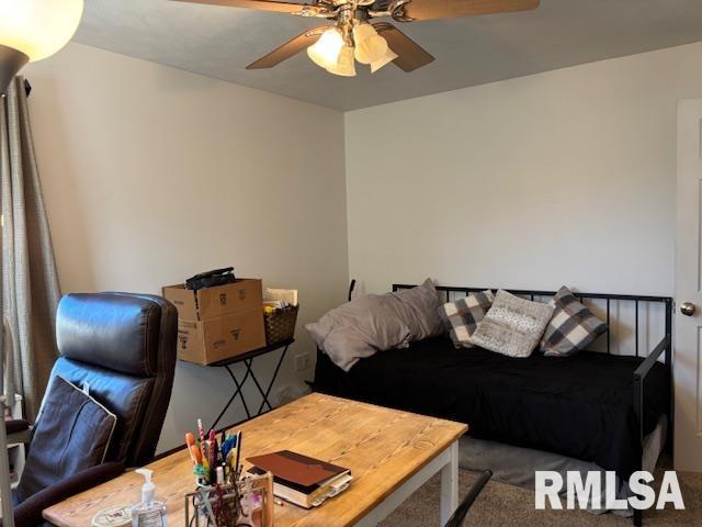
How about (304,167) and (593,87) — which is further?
(304,167)

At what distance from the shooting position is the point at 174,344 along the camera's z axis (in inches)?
64.2

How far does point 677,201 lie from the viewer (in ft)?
8.77

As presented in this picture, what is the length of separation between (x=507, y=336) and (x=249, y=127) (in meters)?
2.16

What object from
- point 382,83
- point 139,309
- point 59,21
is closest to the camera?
point 59,21

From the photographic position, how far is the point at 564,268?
3.32m

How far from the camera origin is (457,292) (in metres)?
3.78

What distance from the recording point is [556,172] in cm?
331

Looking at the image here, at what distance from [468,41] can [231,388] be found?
8.28ft

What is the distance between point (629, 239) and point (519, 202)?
716 millimetres

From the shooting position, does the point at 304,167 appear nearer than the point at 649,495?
No

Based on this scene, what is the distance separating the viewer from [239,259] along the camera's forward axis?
133 inches

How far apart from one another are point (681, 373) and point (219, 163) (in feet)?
9.60

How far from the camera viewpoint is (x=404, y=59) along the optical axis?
2.08 m

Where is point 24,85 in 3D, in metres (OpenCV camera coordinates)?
(-1.45, -0.79, 2.26)

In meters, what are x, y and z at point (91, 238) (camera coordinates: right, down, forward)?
(-1.33, -0.13, 2.61)

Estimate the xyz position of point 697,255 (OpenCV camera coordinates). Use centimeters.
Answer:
(179, -4, 263)

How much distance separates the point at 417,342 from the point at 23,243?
231 cm

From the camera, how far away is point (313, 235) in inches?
157

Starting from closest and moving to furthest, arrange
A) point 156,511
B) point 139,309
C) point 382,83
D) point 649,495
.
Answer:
point 156,511, point 139,309, point 649,495, point 382,83

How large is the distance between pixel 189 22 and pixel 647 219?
2.73 m

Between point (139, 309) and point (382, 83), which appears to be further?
point (382, 83)

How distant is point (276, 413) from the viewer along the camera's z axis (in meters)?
1.71
